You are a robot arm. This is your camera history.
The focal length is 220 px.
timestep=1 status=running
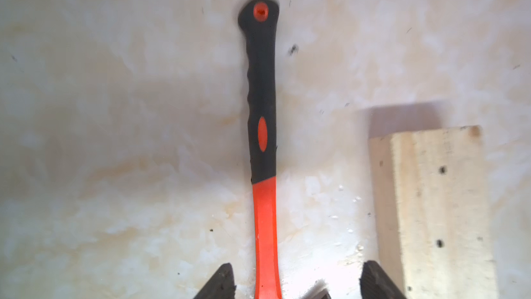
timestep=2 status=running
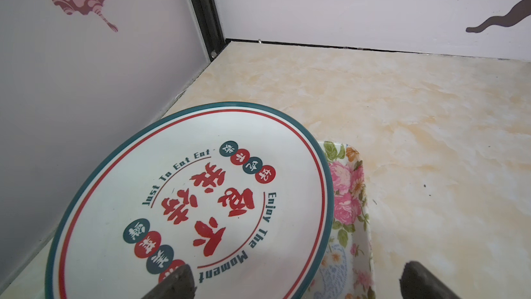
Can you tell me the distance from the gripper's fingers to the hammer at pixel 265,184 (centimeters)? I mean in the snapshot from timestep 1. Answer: 9.3
